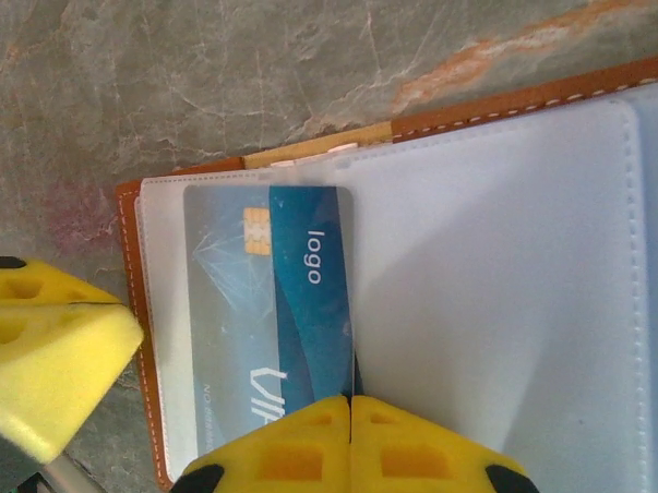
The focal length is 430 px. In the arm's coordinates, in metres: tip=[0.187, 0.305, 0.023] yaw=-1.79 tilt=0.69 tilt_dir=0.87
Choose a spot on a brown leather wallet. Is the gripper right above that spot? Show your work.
Brown leather wallet: pixel (563, 92)
Spot straight below the gripper: (363, 412)
Error right in the picture ≈ 0.037 m
Error up in the picture ≈ 0.065 m
Picture right, in the arm's axes = (cos(yaw), sin(yaw)) = (cos(-1.79), sin(-1.79)) = (-0.217, -0.976)
Picture up, in the arm's axes = (-sin(yaw), cos(yaw)) = (0.976, -0.217)
Move = error right × picture right + error up × picture up = 0.037 × (-0.217, -0.976) + 0.065 × (0.976, -0.217) = (0.055, -0.050) m
Goal = tip + move = (0.187, 0.305) + (0.055, -0.050) = (0.242, 0.255) m
Length of the move = √(0.055² + (-0.050)²) = 0.074 m
Lined up (within 0.02 m)? 0.074 ≥ 0.02, so no
